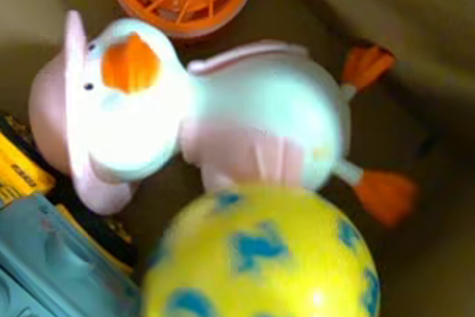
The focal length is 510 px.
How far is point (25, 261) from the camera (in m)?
0.14
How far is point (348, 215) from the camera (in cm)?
20.0
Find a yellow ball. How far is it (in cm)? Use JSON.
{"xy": [262, 283], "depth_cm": 12.4}
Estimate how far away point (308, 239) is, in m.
0.13
